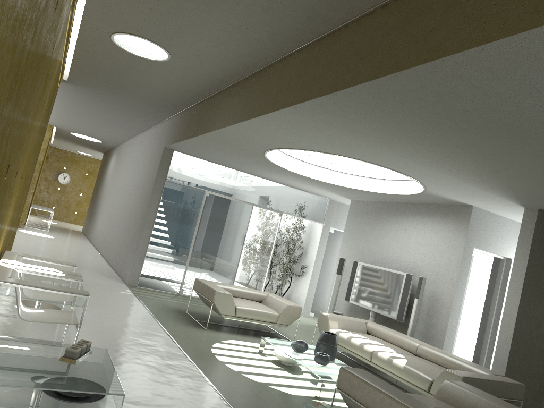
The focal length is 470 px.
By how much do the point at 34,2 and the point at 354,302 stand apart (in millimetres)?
7786

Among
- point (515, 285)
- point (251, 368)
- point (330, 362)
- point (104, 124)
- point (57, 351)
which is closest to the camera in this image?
point (57, 351)

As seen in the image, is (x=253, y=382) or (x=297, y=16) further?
(x=253, y=382)

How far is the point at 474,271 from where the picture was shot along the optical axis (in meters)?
7.44

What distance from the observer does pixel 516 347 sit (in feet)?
20.0

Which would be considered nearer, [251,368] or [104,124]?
[251,368]

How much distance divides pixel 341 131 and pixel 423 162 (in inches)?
44.1

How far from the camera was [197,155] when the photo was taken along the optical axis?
913 cm

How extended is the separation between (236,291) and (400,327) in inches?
110

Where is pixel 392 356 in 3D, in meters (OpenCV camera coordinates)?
(1.49, 1.88, 5.79)

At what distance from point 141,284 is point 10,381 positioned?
6.37m

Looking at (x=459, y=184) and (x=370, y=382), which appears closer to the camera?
(x=370, y=382)

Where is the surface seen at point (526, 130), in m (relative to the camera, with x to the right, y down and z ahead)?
(1.93, -0.55, 3.56)

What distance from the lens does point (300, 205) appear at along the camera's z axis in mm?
10387

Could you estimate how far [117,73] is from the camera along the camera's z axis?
699 cm

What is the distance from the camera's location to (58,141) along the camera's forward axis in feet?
62.0

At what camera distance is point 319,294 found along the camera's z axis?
10.9 meters

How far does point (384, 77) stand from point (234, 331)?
491 cm

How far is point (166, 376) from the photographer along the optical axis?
4318 millimetres

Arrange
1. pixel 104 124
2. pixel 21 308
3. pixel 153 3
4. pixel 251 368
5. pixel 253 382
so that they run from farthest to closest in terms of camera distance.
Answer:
pixel 104 124 > pixel 251 368 > pixel 253 382 > pixel 153 3 > pixel 21 308

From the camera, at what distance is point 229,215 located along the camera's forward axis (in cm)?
962

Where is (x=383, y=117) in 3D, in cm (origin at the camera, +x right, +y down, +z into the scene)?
(97, -75, 408)

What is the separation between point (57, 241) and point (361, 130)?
11031 millimetres
